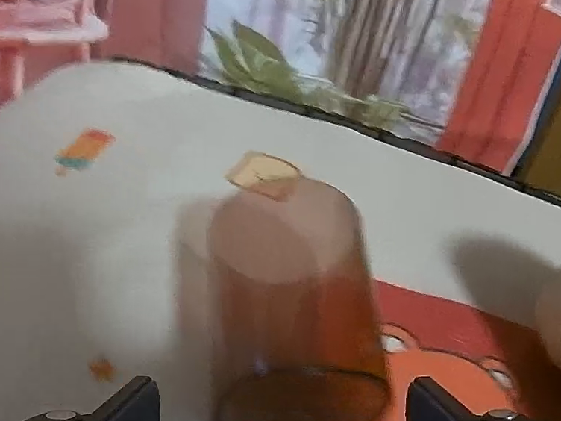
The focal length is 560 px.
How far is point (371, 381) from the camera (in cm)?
17.7
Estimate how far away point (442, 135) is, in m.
0.60
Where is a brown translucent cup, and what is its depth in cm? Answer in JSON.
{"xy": [296, 341], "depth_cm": 18.1}
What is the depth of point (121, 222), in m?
0.29
